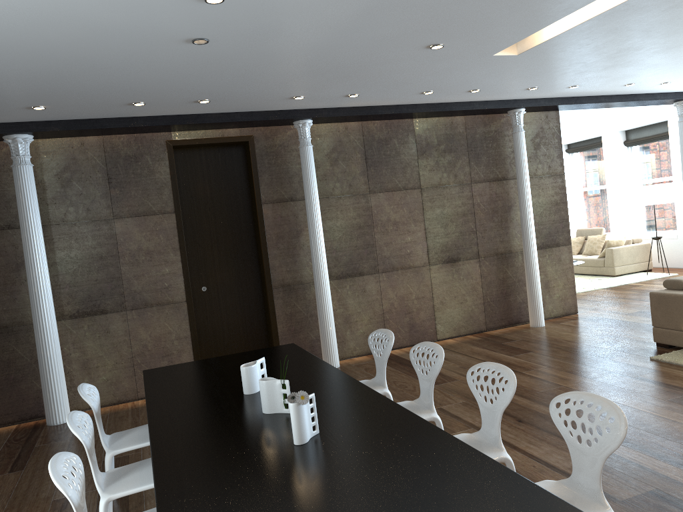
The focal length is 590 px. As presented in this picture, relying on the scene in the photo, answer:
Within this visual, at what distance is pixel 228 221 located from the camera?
277 inches

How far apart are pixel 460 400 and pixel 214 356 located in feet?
10.2

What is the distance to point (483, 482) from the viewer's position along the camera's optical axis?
6.65 ft

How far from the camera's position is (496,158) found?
7.99 meters

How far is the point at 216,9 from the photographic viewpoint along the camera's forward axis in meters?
3.45

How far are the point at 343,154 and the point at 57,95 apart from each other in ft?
11.0

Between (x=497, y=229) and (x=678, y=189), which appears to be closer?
(x=497, y=229)

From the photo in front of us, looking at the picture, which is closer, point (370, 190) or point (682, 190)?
point (370, 190)

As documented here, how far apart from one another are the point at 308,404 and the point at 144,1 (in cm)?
233

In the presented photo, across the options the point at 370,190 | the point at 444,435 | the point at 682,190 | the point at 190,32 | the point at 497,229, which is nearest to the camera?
the point at 444,435

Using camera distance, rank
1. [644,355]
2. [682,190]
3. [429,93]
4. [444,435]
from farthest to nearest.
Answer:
1. [682,190]
2. [429,93]
3. [644,355]
4. [444,435]

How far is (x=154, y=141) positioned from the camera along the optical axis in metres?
6.51

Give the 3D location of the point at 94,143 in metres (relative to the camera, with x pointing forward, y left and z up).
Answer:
(6.31, 2.64, 1.21)

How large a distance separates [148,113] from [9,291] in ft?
7.57

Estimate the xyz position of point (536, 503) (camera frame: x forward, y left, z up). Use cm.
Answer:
(184, -61, -77)

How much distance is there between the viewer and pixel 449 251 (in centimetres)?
777

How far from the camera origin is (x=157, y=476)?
2411 millimetres

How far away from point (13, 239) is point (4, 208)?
1.08ft

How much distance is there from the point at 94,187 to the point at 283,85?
243cm

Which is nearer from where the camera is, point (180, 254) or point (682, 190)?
point (180, 254)

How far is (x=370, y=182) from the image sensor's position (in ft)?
24.2

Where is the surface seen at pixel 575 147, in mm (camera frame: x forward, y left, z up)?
(14572, -5760, 2687)

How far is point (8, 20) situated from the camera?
327 cm
